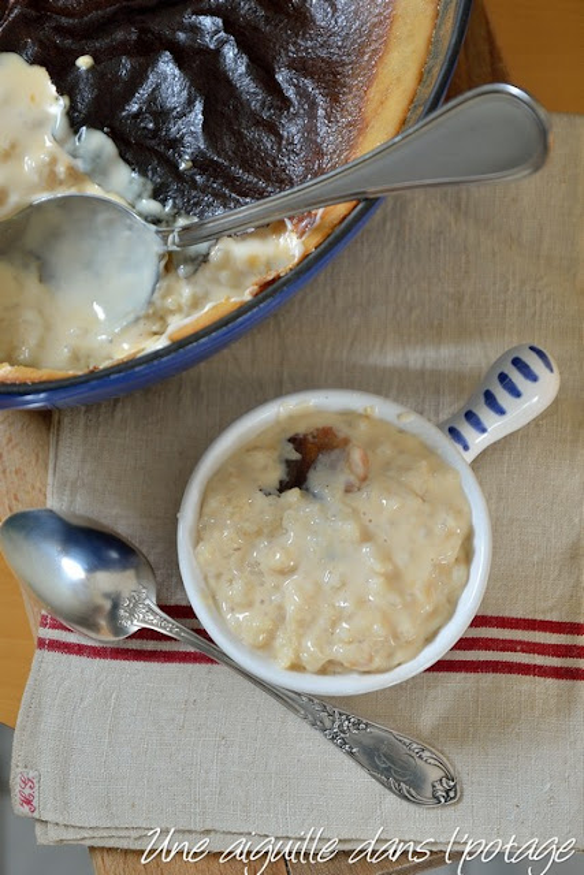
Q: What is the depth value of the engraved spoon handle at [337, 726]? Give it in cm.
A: approx. 54.6 cm
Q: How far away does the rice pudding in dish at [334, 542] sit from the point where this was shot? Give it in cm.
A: approx. 53.7 cm
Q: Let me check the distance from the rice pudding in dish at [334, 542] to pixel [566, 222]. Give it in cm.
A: approx. 16.7 cm
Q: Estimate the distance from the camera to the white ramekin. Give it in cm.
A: approx. 55.2 cm
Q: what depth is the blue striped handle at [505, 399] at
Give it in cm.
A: approx. 55.5 cm
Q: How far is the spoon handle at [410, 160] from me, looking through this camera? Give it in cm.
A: approx. 49.4 cm
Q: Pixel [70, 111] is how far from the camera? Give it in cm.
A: approx. 56.9 cm
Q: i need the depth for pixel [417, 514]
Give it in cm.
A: approx. 53.9 cm
